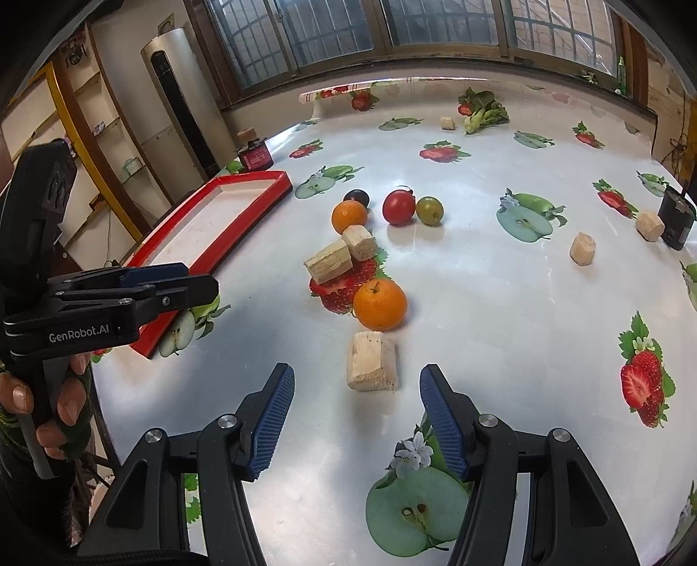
### Width across the orange at (381, 299), please. (in cm)
3.4 centimetres

### Guess how far the orange at (381, 299) is from the lens. (in cm)
16.8 centimetres

### How far is the orange at (381, 299) located from the red-rimmed white tray at (194, 238), in cm?
32.4 centimetres

